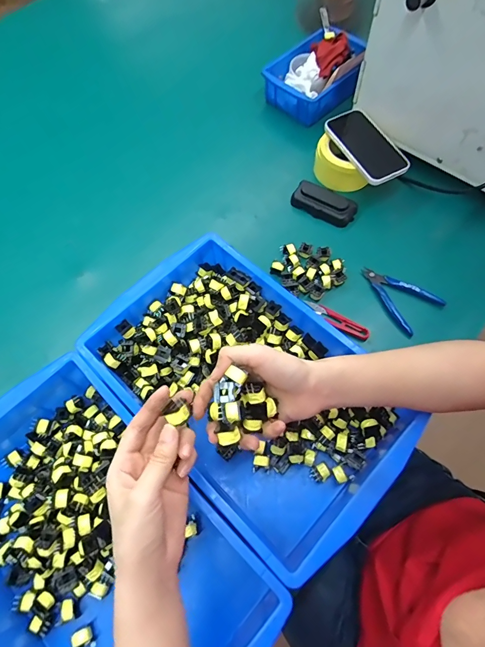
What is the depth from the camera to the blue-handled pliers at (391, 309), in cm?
55.0
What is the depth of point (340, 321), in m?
0.531
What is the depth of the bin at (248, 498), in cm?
46.1
